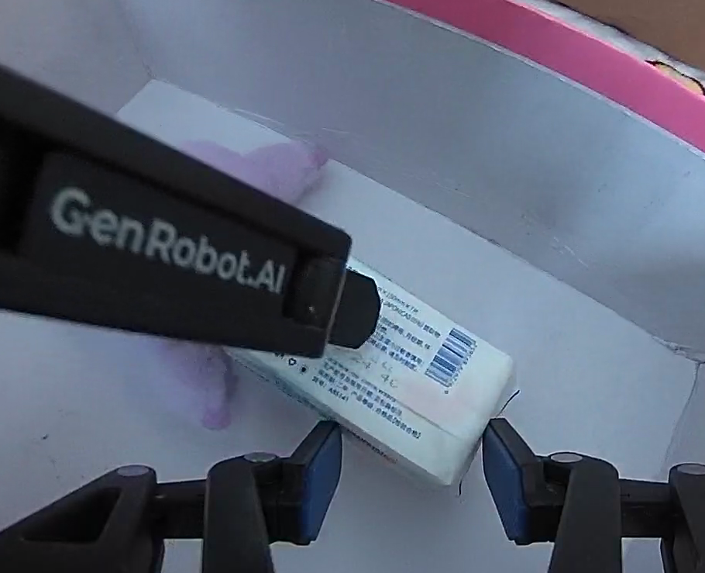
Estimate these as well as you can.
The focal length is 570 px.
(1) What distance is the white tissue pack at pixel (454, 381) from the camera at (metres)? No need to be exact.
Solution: 0.12 m
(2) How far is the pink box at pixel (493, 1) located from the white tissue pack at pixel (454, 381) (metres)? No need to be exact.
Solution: 0.09 m
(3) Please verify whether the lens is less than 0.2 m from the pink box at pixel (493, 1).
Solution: Yes
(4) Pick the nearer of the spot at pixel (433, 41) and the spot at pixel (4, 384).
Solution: The spot at pixel (433, 41)
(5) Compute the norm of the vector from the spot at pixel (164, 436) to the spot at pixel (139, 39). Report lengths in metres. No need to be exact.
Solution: 0.16 m
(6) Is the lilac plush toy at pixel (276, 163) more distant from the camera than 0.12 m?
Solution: Yes
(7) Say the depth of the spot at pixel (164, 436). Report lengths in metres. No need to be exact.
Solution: 0.18 m
